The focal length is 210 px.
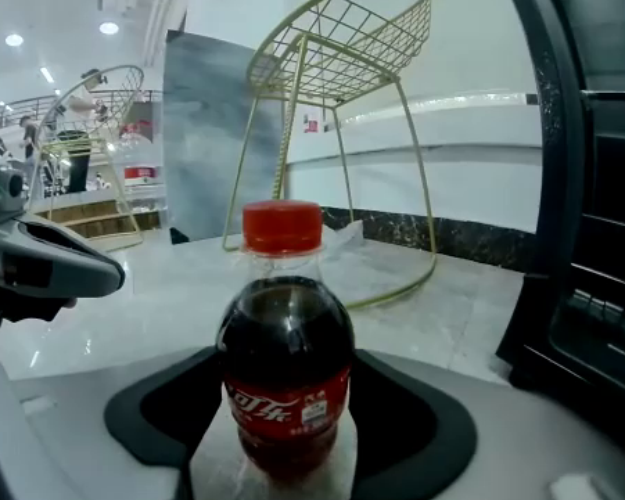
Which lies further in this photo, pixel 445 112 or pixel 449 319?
pixel 445 112

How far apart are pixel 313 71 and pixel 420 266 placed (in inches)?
42.63

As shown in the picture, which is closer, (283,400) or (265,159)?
(283,400)

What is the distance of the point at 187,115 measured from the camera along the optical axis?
585mm

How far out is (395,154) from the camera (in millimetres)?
603

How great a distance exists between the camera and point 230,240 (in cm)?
70.2

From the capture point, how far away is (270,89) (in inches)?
17.49

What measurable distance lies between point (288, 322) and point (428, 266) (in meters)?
0.482

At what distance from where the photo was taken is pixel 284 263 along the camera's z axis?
8.3 cm

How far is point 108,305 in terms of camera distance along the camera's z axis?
0.253 m

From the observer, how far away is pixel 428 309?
29.9cm

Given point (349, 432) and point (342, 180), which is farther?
point (342, 180)

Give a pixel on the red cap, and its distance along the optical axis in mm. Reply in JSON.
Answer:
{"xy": [282, 226], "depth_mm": 77}

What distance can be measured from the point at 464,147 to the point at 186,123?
34.10 inches

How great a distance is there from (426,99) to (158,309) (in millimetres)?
1010

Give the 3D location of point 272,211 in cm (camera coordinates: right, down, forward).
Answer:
(-1.5, -1.5, 7.6)

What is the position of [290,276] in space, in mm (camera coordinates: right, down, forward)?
(-9, 11, 89)

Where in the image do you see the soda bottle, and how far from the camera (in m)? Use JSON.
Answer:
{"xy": [284, 418], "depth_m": 0.079}

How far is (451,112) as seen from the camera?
0.444 metres
